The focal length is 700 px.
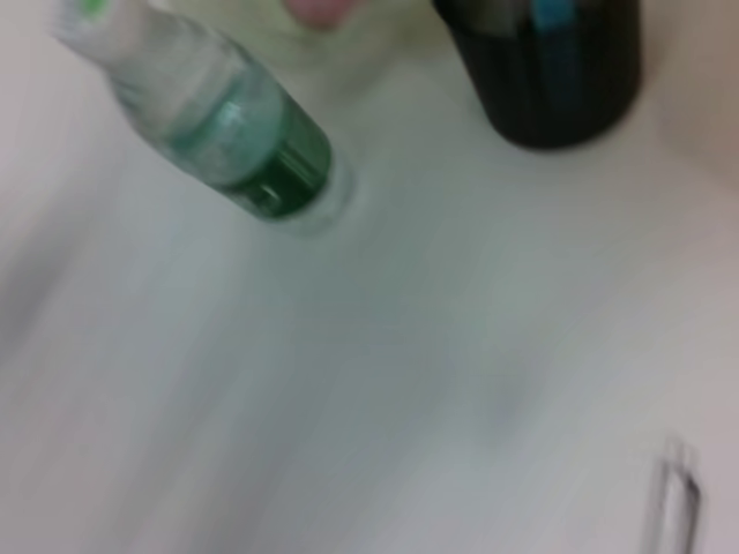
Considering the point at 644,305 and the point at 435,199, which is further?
the point at 435,199

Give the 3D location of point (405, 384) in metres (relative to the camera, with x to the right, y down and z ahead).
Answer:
(0.014, 0.053, 0.347)

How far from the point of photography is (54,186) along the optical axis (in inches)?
18.56

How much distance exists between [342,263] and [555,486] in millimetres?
155

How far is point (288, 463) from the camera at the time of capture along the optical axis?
35.8 cm

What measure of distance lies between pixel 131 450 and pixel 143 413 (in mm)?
21

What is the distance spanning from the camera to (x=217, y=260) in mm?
407

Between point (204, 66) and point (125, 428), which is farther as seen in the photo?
point (125, 428)

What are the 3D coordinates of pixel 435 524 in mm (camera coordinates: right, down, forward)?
(27, 113, 324)

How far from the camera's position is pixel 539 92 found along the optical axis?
0.306 meters

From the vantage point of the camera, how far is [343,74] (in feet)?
1.346

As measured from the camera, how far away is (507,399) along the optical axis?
0.327m

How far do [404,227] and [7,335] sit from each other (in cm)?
26.9

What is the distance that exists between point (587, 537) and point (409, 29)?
11.11 inches

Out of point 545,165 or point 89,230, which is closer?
point 545,165

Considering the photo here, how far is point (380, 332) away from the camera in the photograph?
1.177ft

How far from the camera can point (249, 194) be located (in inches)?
13.14

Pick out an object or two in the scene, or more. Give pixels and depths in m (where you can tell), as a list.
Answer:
- silver pen (676, 502): 0.292 m
- black mesh pen holder (543, 69)
- clear bottle (231, 127)
